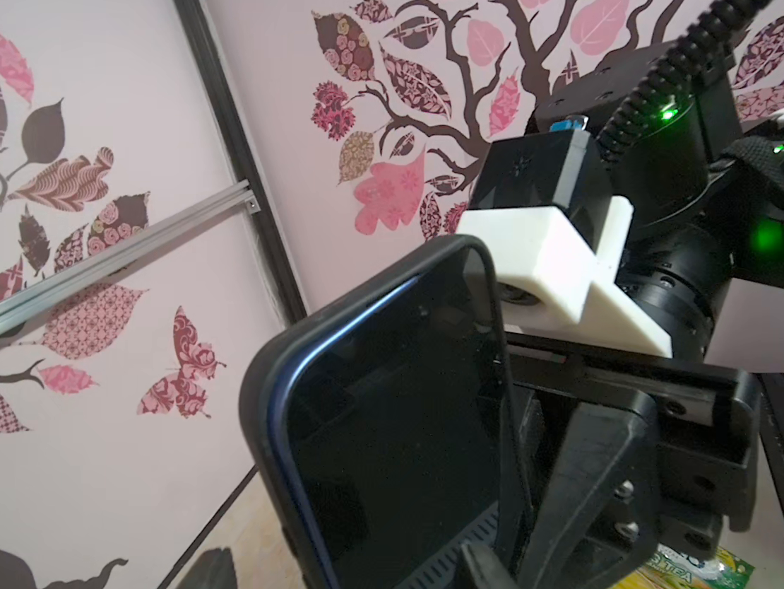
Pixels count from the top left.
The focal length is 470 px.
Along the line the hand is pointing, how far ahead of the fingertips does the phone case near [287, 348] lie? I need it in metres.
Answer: Something like 0.015 m.
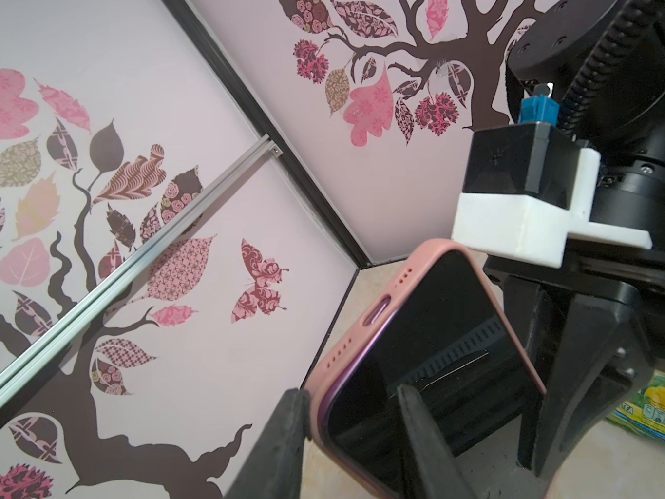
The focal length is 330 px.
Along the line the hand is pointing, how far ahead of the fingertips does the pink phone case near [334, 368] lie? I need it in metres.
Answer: Something like 0.005 m.
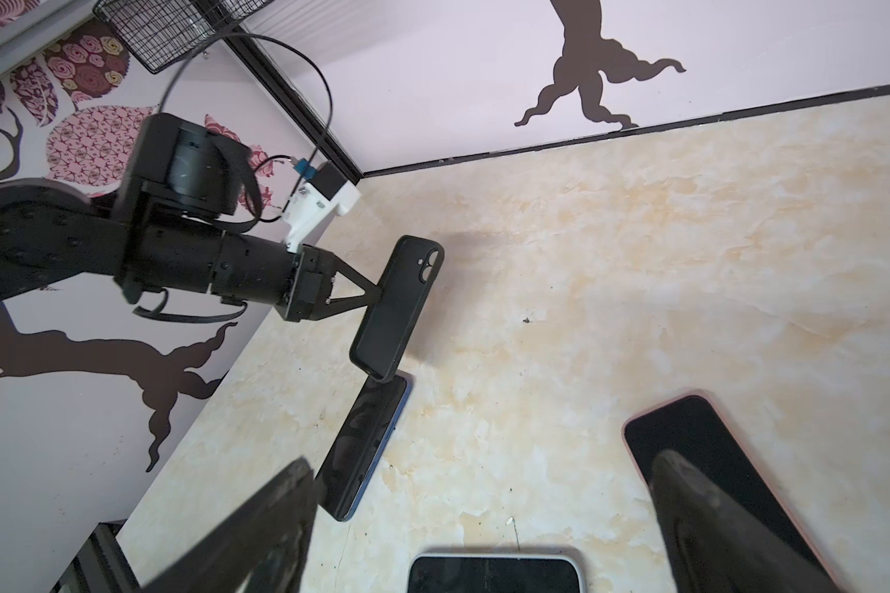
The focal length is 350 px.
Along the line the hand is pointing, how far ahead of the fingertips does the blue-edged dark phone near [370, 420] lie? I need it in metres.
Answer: Something like 0.231 m.
